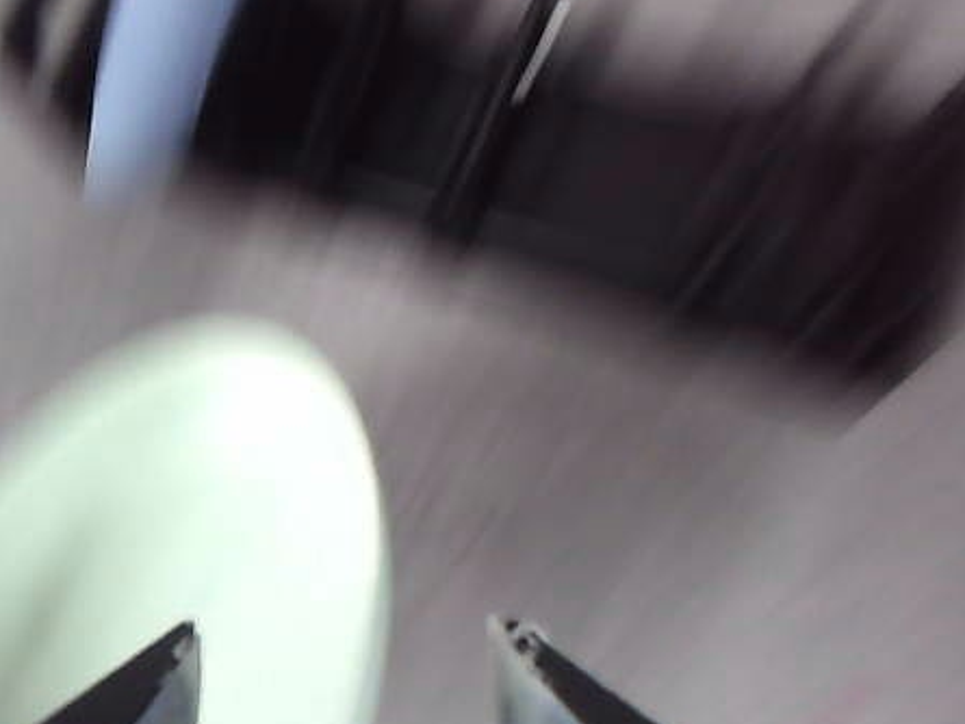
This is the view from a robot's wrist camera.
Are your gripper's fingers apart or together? Apart; the gripper is open
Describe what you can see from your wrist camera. The view is heavily blurred, with a greyish surface filling much of it. A large, pale green-white rounded object is at the lower left, and a long dark shape with a light blue object near its left end runs across the top. The two tips of my gripper show at the bottom edge.
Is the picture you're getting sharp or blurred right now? Blurred, as if by motion
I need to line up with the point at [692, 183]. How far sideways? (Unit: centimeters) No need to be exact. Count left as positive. -15
